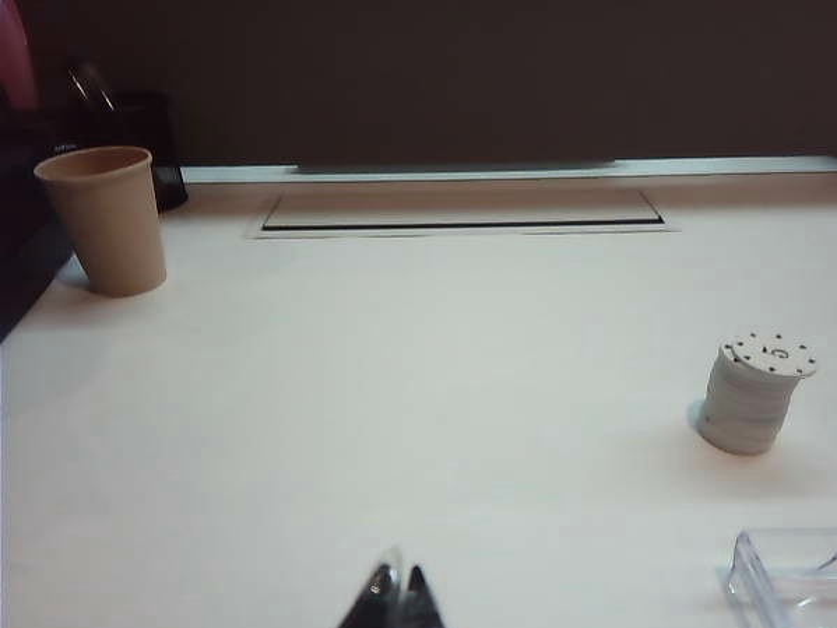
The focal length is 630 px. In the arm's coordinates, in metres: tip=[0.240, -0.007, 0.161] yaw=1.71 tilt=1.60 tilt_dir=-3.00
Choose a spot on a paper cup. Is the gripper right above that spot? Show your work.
Paper cup: pixel (102, 218)
Going straight down, the gripper lands: below the image
Gap right in the image: about -0.244 m
Gap up in the image: about 0.359 m
Image right, in the arm's axes = (cos(yaw), sin(yaw)) = (cos(1.71), sin(1.71)) = (-0.139, 0.990)
Image up, in the arm's axes = (-sin(yaw), cos(yaw)) = (-0.990, -0.139)
Move = gap right * image right + gap up * image up = -0.244 * (-0.139, 0.990) + 0.359 * (-0.990, -0.139) = (-0.321, -0.291) m
New position = tip + move = (0.240, -0.007) + (-0.321, -0.291) = (-0.081, -0.298) m
Distance to move = sqrt((-0.321)^2 + (-0.291)^2) = 0.433 m
Lined up (within 0.02 m)? 0.433 >= 0.02, so no
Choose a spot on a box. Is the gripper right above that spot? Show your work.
Box: pixel (818, 603)
Going straight down, the gripper lands: below the image
Gap right in the image: about 0.141 m
Gap up in the image: about 0.108 m
Image right, in the arm's axes = (cos(yaw), sin(yaw)) = (cos(1.71), sin(1.71)) = (-0.139, 0.990)
Image up, in the arm's axes = (-sin(yaw), cos(yaw)) = (-0.990, -0.139)
Move = gap right * image right + gap up * image up = 0.141 * (-0.139, 0.990) + 0.108 * (-0.990, -0.139) = (-0.127, 0.125) m
New position = tip + move = (0.240, -0.007) + (-0.127, 0.125) = (0.113, 0.118) m
Distance to move = sqrt((-0.127)^2 + 0.125^2) = 0.178 m
Lined up (within 0.02 m)? 0.178 >= 0.02, so no
